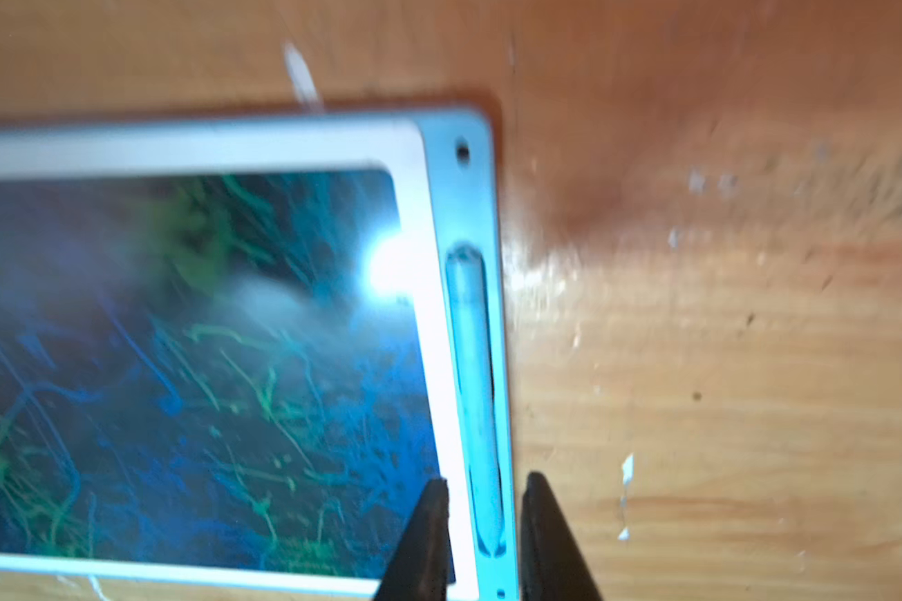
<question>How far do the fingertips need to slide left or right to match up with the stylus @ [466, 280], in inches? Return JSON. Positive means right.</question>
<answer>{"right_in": -0.3}</answer>
